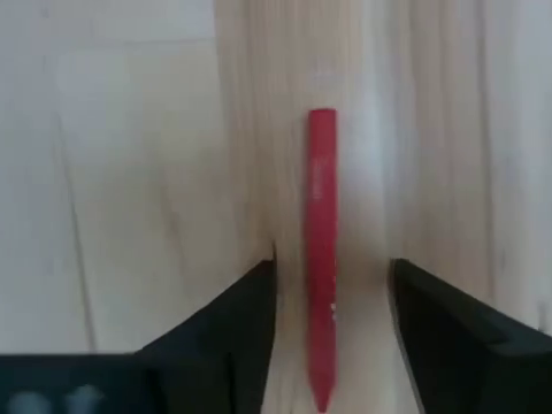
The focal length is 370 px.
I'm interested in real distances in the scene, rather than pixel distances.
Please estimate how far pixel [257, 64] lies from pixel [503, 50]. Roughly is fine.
Approx. 7cm.

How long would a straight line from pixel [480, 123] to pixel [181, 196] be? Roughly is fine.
Approx. 8cm.

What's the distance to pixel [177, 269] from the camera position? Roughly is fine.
Approx. 10cm.

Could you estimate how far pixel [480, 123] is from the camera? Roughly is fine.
Approx. 10cm.

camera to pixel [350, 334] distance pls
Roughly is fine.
Approx. 11cm.

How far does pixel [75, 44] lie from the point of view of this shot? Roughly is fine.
Approx. 10cm.

